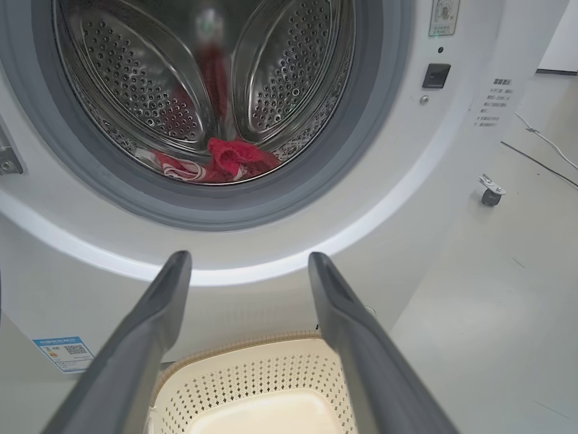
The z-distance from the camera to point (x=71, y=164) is 24 cm.
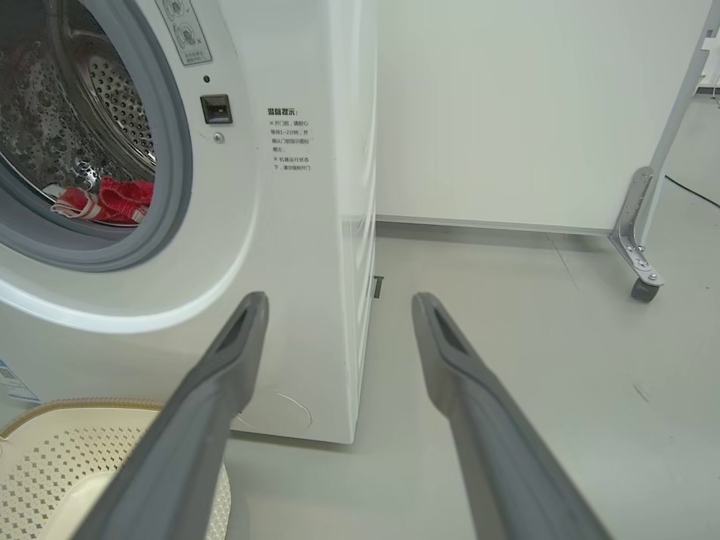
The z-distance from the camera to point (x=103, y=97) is 59 cm.
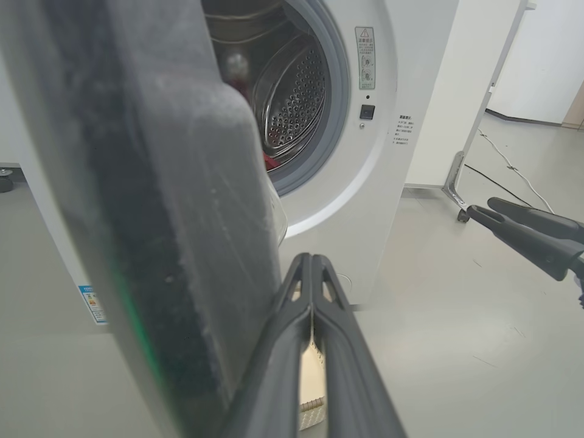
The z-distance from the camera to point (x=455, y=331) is 67 cm.
